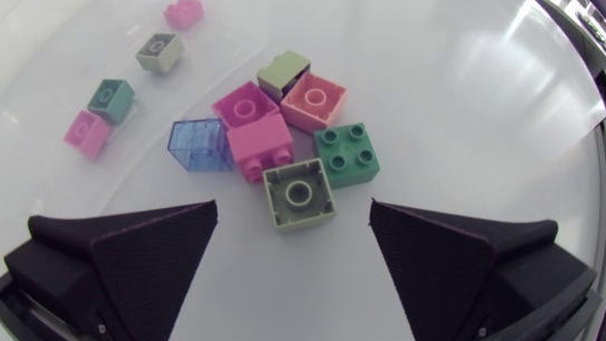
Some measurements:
**Looking at this photo, what's the depth of the grey-green brick at (300, 193)? Use millimeters. Format: JSON**
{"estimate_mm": 133}

**How far does point (386, 308) lie from the point of view of this shot? Use millimeters. Format: JSON**
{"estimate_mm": 124}

**Identify the one closer to the camera: point (190, 154) or point (458, 102). Format: JSON**
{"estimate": "point (190, 154)"}

**How much further from the lens than point (161, 170) is point (202, 36)? Use millimeters. Format: JSON**
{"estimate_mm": 53}

**the depth at point (366, 43)? Use millimeters. Format: JSON**
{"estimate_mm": 201}

**What's the straight distance from the grey-green brick at (300, 193) over to point (169, 188)? Use millimeters. Format: JSON**
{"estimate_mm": 87}

**How far is point (202, 36) from point (458, 102)? Use millimeters. Format: JSON**
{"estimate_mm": 245}

**What's the z-distance of point (169, 188) from the camera? Use millimeters. Format: JSON**
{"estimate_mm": 149}

